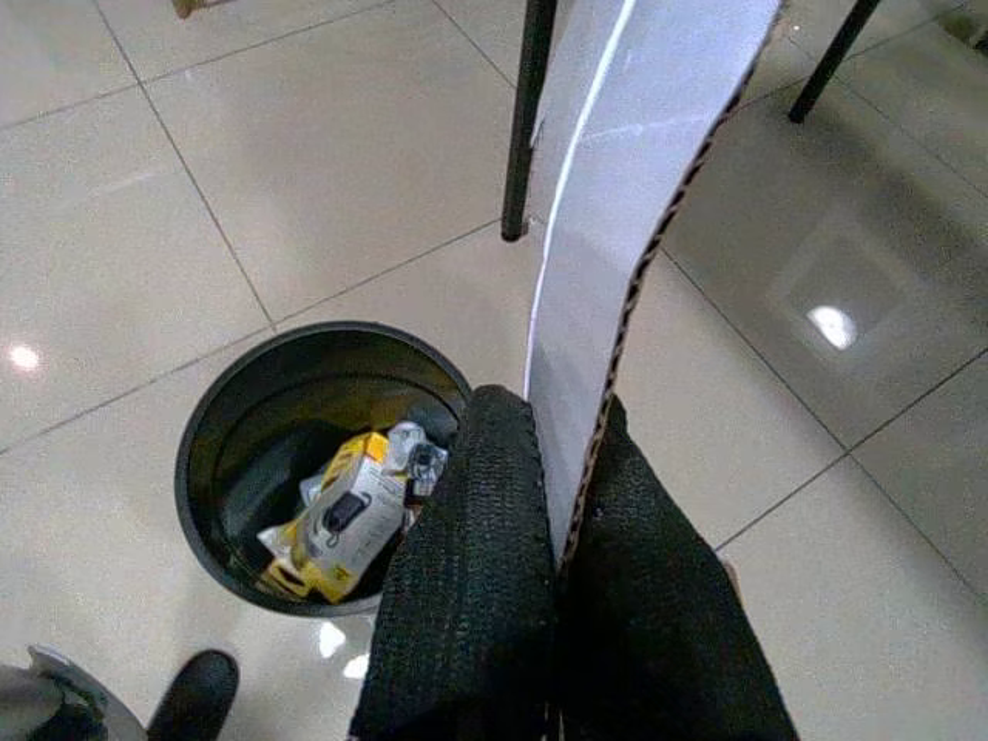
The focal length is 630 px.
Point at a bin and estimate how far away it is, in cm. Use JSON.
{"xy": [320, 385], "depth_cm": 60.2}
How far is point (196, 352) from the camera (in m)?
0.785
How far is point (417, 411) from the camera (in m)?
0.634
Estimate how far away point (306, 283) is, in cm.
84.0
